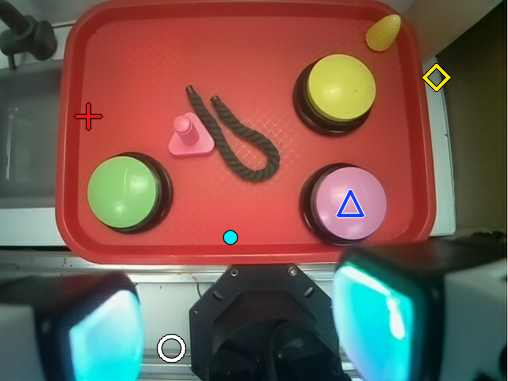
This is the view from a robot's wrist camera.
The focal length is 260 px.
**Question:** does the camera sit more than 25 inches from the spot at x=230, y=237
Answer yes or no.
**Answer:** No.

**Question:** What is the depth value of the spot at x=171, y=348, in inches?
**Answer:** 11.2 inches.

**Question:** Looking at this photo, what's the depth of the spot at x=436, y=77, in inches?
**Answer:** 12.0 inches.

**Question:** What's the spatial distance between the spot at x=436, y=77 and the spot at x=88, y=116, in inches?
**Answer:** 16.6 inches.

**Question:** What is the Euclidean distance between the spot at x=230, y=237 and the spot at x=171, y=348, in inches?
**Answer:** 5.5 inches.

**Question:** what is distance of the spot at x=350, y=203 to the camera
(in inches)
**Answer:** 10.1 inches.

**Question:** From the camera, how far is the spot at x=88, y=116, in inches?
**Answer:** 11.4 inches.

